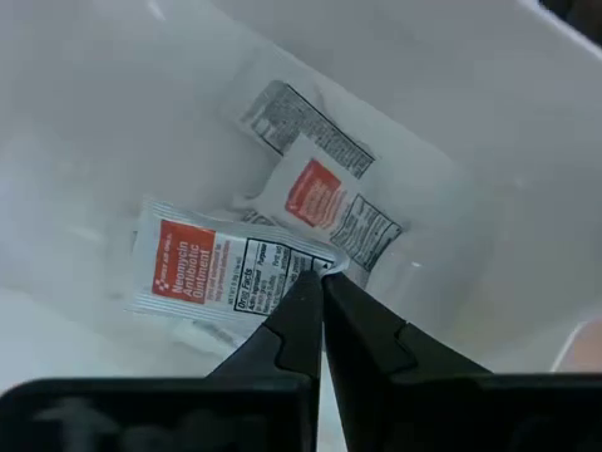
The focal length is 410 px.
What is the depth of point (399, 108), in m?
0.162
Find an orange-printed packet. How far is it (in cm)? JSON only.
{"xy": [216, 269], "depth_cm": 14.3}
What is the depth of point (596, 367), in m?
0.183
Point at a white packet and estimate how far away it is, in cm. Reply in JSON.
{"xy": [314, 200], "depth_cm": 15.5}
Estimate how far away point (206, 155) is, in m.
0.157
